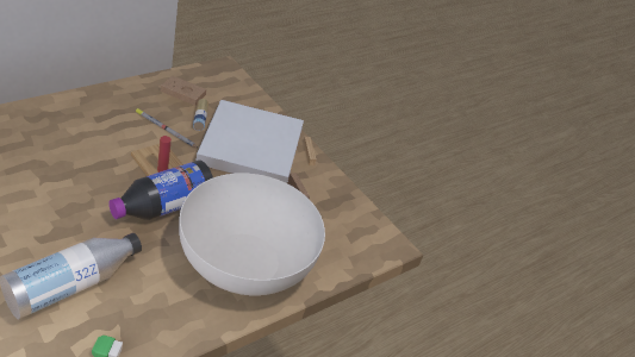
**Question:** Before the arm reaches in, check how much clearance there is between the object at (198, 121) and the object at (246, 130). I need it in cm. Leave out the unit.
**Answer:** 1.0

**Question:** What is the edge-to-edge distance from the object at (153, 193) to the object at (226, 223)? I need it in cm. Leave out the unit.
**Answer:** 2.1

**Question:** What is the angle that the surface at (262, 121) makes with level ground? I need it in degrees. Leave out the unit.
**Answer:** 0

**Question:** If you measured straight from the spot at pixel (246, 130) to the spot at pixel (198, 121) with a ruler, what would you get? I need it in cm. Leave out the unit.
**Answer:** 8.6

